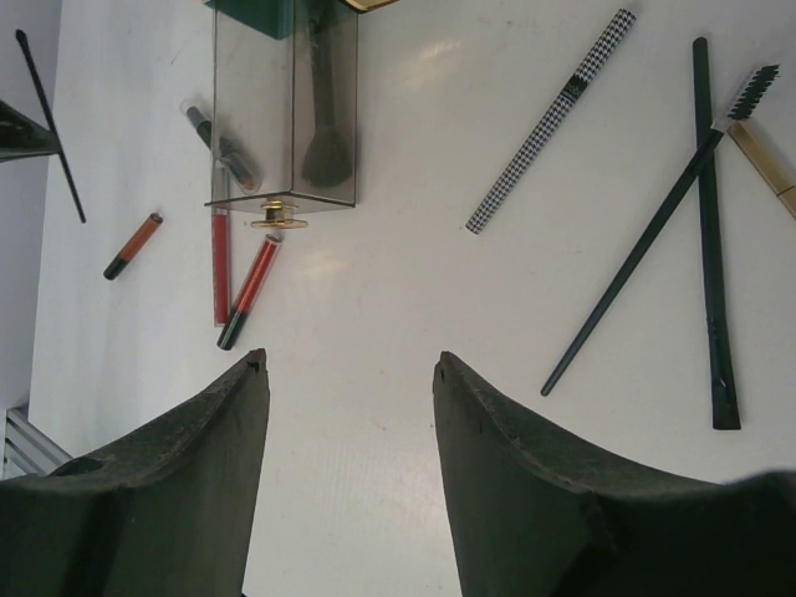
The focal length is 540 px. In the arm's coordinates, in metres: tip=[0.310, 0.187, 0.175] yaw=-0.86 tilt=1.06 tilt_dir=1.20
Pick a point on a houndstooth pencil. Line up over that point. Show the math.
Houndstooth pencil: pixel (496, 198)
Spot straight below the gripper: (558, 329)
Error right in the picture ≈ -0.034 m
Error up in the picture ≈ 0.071 m
Picture right, in the arm's axes = (cos(yaw), sin(yaw)) = (cos(-0.86), sin(-0.86)) = (0.652, -0.758)
Picture up, in the arm's axes = (-sin(yaw), cos(yaw)) = (0.758, 0.652)
Move = error right × picture right + error up × picture up = -0.034 × (0.652, -0.758) + 0.071 × (0.758, 0.652) = (0.032, 0.072) m
New position = tip + move = (0.310, 0.187) + (0.032, 0.072) = (0.342, 0.259) m
Length of the move = √(0.032² + 0.072²) = 0.079 m
Already lined up (within 0.02 m)? 0.079 ≥ 0.02, so no
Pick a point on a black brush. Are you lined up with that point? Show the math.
Black brush: pixel (753, 90)
Spot straight below the gripper: (558, 329)
Error right in the picture ≈ 0.083 m
Error up in the picture ≈ 0.103 m
Picture right, in the arm's axes = (cos(yaw), sin(yaw)) = (cos(-0.86), sin(-0.86)) = (0.652, -0.758)
Picture up, in the arm's axes = (-sin(yaw), cos(yaw)) = (0.758, 0.652)
Move = error right × picture right + error up × picture up = 0.083 × (0.652, -0.758) + 0.103 × (0.758, 0.652) = (0.132, 0.004) m
New position = tip + move = (0.310, 0.187) + (0.132, 0.004) = (0.442, 0.191) m
Length of the move = √(0.132² + 0.004²) = 0.132 m
Lined up (within 0.02 m)? 0.132 ≥ 0.02, so no
